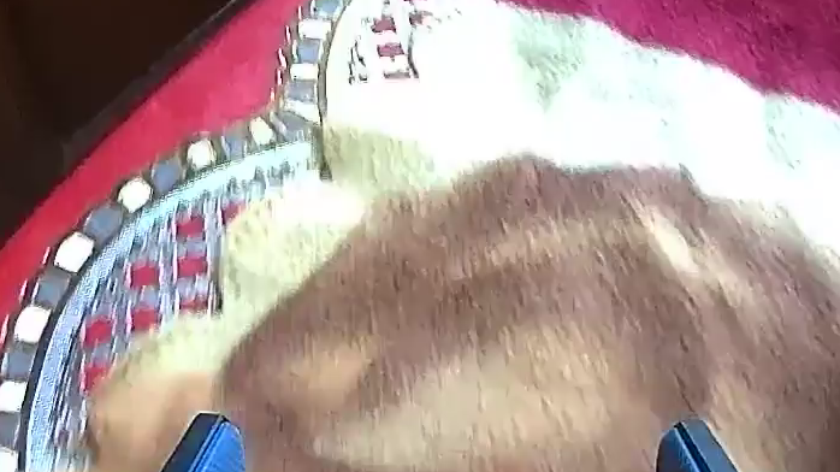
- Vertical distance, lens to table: 4.7 inches
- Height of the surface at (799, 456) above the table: 0.0 inches
